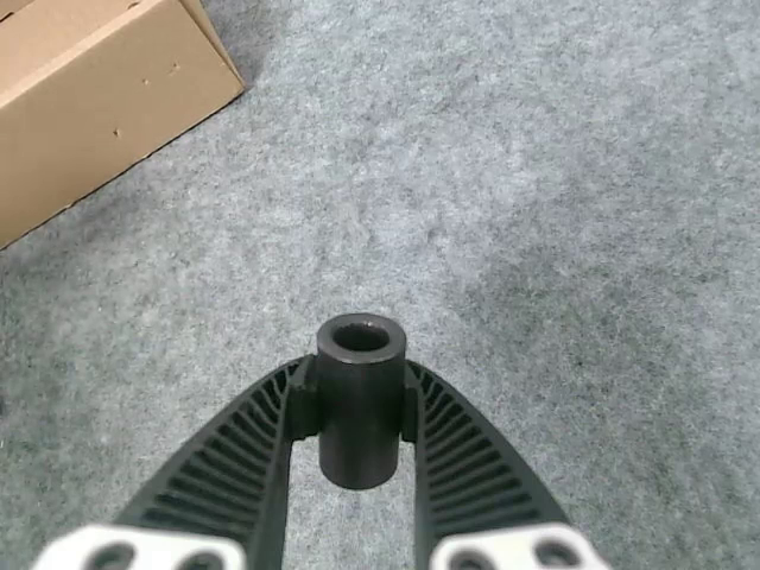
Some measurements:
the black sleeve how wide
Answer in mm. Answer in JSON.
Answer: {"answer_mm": 20}
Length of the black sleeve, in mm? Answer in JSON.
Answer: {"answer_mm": 42}
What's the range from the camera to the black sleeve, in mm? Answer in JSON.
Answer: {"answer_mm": 121}
